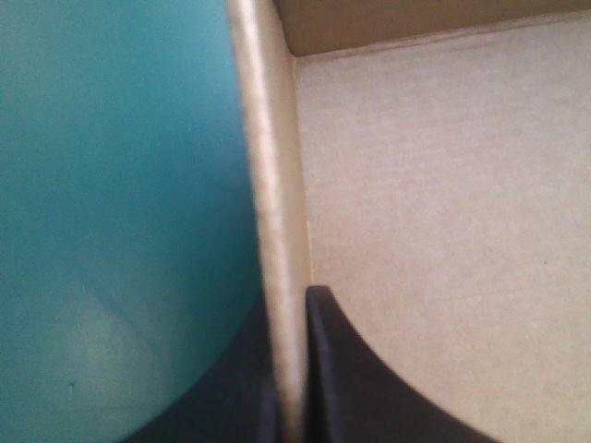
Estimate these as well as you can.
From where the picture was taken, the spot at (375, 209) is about 6.4 inches away.
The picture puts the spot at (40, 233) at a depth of 7.1 inches.
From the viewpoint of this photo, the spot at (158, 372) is 7.1 inches away.
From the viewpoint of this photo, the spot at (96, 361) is 7.2 inches away.
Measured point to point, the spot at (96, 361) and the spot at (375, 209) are 4.9 inches apart.
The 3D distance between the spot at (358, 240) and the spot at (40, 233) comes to 4.9 inches.
